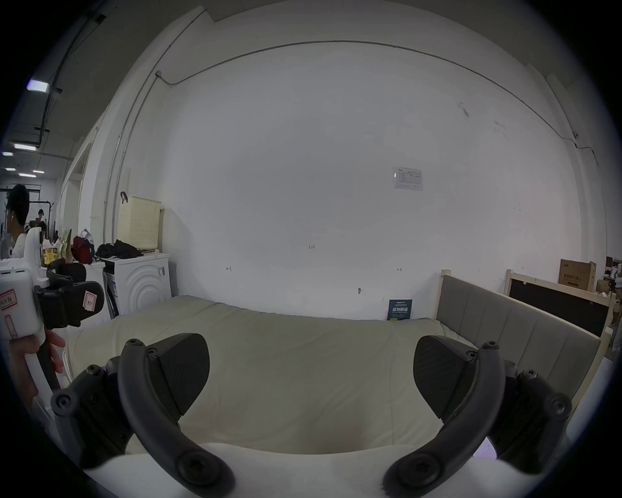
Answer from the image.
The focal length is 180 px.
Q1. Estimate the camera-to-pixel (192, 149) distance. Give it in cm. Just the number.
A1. 133.5

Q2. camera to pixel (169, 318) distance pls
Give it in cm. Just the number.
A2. 85.0

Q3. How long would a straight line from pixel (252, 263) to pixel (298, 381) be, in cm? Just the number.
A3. 91.4

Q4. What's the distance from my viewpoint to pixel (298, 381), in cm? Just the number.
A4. 55.3

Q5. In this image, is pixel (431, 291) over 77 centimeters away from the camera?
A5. yes

